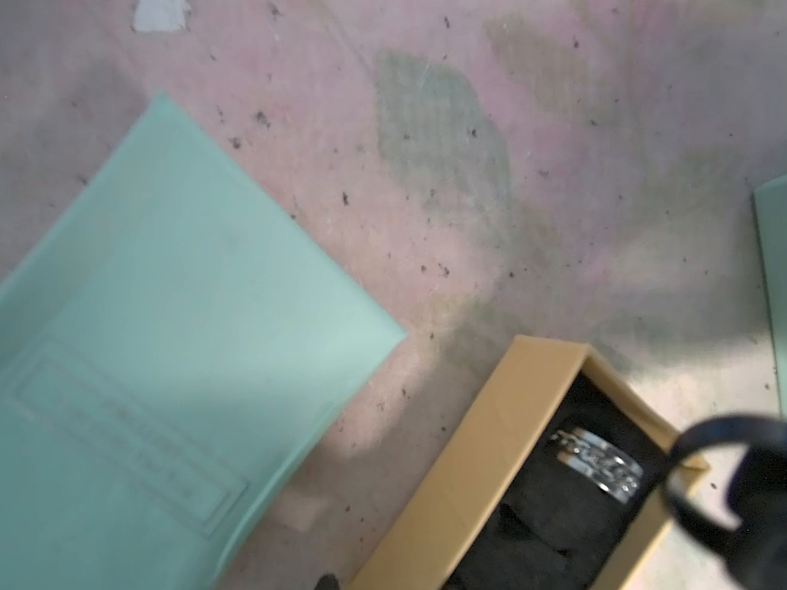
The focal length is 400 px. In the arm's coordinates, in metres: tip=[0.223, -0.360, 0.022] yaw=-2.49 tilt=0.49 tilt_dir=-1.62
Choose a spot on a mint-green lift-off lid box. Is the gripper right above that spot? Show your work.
Mint-green lift-off lid box: at (49, 501)
Spot straight below the gripper: (388, 579)
Offset right in the picture ≈ -0.057 m
Offset up in the picture ≈ 0.036 m
Picture right, in the arm's axes = (cos(yaw), sin(yaw)) = (cos(-2.49), sin(-2.49)) = (-0.795, -0.606)
Picture up, in the arm's axes = (-sin(yaw), cos(yaw)) = (0.606, -0.795)
Move = offset right * picture right + offset up * picture up = -0.057 * (-0.795, -0.606) + 0.036 * (0.606, -0.795) = (0.067, 0.006) m
Goal = tip + move = (0.223, -0.360) + (0.067, 0.006) = (0.290, -0.354) m
Distance to move = sqrt(0.067^2 + 0.006^2) = 0.067 m
Lined up (within 0.02 m)? 0.067 >= 0.02, so no
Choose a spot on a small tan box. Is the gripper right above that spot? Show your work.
Small tan box: at (406, 571)
Spot straight below the gripper: (388, 579)
Offset right in the picture ≈ 0.001 m
Offset up in the picture ≈ 0.007 m
Picture right, in the arm's axes = (cos(yaw), sin(yaw)) = (cos(-2.49), sin(-2.49)) = (-0.795, -0.606)
Picture up, in the arm's axes = (-sin(yaw), cos(yaw)) = (0.606, -0.795)
Move = offset right * picture right + offset up * picture up = 0.001 * (-0.795, -0.606) + 0.007 * (0.606, -0.795) = (0.003, -0.006) m
Goal = tip + move = (0.223, -0.360) + (0.003, -0.006) = (0.226, -0.366) m
Distance to move = sqrt(0.003^2 + (-0.006)^2) = 0.007 m
Lined up (within 0.02 m)? 0.007 < 0.02, so yes
